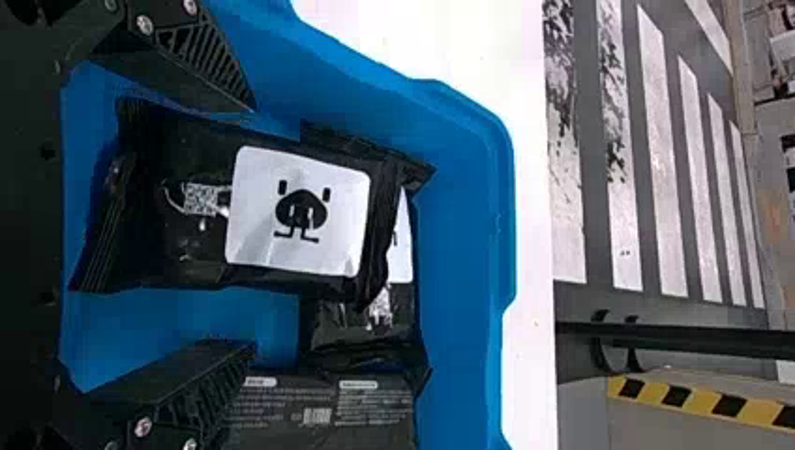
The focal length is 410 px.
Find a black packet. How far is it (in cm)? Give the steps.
Location: (169, 224)
Edges: (101, 193), (385, 254)
Size in pixels = √((385 - 101)² + (254 - 193)²) = 290 px
True size ≈ 13.1 cm
Depth = focal length · true size / size in pixels = 410 · 13.1 / 290 = 18.5 cm
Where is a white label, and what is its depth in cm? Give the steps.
Location: (299, 195)
Edges: (231, 203), (365, 220)
Size in pixels = √((365 - 231)² + (220 - 203)²) = 135 px
True size ≈ 6.5 cm
Depth = focal length · true size / size in pixels = 410 · 6.5 / 135 = 19.7 cm
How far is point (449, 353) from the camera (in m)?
0.256
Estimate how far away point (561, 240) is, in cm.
191.3
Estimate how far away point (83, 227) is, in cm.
17.1
